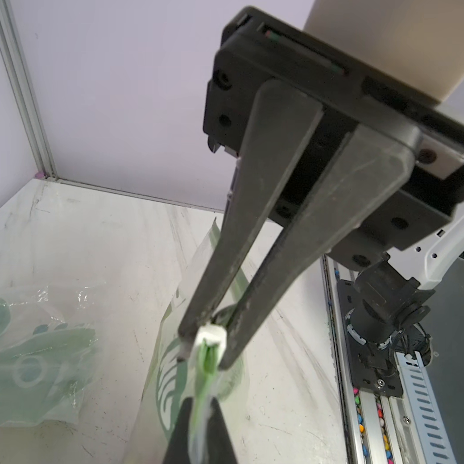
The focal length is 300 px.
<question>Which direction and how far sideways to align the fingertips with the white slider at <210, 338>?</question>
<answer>right: 2 millimetres</answer>
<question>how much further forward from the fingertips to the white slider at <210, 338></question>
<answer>8 millimetres</answer>
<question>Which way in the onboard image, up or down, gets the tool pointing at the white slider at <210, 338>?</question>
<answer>up</answer>
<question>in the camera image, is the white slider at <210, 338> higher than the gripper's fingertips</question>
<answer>yes</answer>
